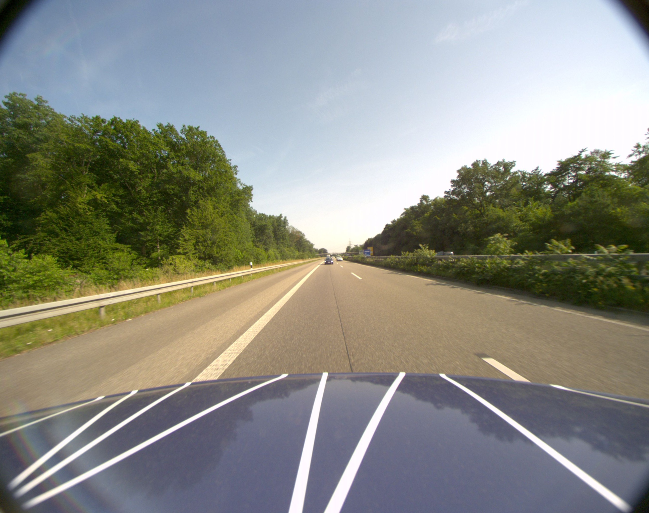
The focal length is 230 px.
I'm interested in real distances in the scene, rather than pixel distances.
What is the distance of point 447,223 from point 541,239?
2280cm

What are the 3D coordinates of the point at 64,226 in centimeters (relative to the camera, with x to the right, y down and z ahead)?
(-3171, -398, 2766)

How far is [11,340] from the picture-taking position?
4211mm

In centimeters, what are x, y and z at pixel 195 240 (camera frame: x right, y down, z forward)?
(-1764, -250, 3087)

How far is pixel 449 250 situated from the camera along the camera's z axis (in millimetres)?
68257

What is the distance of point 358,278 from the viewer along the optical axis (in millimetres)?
16704

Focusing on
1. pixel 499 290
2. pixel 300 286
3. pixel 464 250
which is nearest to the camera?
pixel 499 290

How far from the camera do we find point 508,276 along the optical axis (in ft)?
29.5

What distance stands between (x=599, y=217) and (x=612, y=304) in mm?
32375

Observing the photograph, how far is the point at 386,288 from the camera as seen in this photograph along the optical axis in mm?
11003

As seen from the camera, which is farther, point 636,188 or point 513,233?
point 513,233

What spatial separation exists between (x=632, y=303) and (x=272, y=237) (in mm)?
72397

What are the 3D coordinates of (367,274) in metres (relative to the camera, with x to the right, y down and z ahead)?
(3.62, 1.32, 19.56)

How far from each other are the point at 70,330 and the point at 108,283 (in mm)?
19570

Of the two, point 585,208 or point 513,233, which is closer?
point 585,208

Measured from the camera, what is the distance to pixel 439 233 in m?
66.3

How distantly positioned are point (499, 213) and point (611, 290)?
52503 mm

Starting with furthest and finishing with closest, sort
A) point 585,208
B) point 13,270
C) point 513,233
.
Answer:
point 513,233, point 585,208, point 13,270

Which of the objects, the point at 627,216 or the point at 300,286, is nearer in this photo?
the point at 300,286

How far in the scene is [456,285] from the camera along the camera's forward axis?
1144cm

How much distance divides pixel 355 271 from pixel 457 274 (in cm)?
1185

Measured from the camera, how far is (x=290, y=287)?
42.2ft

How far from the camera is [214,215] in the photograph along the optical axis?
32.2 m
